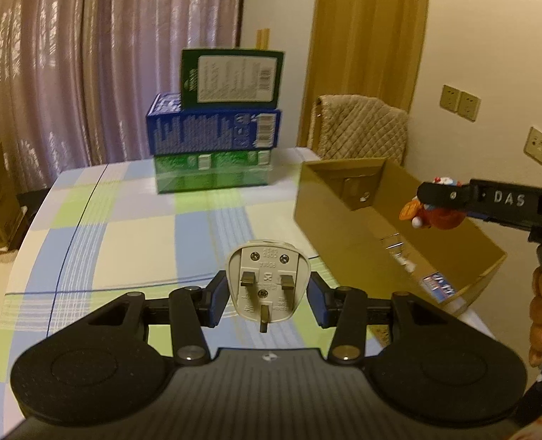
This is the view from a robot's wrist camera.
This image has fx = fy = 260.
Question: Where along the depth axis is the open cardboard box @ x=321, y=214, counting from the camera? (Unit: centimetres) Reply in plain English.
Answer: I'd say 42.5 cm.

Question: how much deeper in the frame is point x=458, y=128 than the grey three-pin plug adapter @ x=266, y=281
(Unit: centimetres) Reply in plain English.
Answer: Roughly 59.6 cm farther from the camera.

Question: Verify: the toy @ x=438, y=216 has smaller depth from the camera than point x=448, y=58.
Answer: yep

Question: How far is point x=448, y=58 to the grey three-pin plug adapter @ x=266, y=281? (Unit: centimetres) Reply in plain English.
Answer: I get 104.7 cm.

